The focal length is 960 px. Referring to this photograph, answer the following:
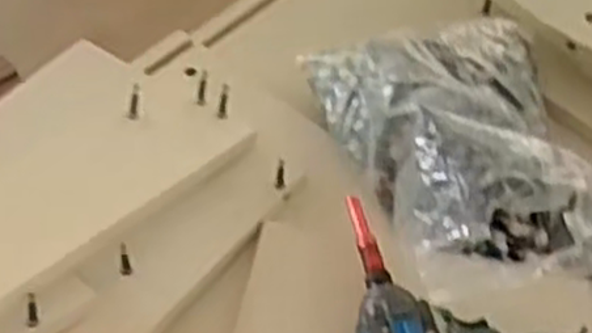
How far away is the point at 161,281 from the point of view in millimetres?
747

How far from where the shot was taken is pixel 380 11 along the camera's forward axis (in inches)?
39.18

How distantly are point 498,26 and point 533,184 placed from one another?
304 mm

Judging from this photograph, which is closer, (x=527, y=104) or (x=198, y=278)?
(x=198, y=278)

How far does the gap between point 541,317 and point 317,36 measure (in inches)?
15.70

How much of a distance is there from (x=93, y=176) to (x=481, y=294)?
33.5 centimetres

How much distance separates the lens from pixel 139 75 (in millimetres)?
911

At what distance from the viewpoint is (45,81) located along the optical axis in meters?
0.883

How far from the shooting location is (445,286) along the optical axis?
71.0 cm

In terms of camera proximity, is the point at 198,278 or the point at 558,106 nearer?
the point at 198,278

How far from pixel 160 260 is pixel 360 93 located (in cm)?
23.8

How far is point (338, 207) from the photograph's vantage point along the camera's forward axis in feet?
2.633

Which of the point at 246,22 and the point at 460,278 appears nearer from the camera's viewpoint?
the point at 460,278

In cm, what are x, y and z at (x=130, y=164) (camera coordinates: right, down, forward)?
(-14.1, -0.2, 82.0)

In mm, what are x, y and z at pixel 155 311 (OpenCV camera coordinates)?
(-108, 111, 736)

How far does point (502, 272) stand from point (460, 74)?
0.202 metres

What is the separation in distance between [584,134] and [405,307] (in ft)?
1.113

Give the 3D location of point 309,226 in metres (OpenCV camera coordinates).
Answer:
(0.011, 0.049, 0.785)

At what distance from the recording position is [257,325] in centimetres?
72.3

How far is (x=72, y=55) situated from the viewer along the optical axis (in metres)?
0.908

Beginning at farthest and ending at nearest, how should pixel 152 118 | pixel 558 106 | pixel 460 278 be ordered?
pixel 558 106 > pixel 152 118 > pixel 460 278

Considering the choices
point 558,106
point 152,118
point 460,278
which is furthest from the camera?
point 558,106

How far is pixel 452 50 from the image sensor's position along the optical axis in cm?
86.4
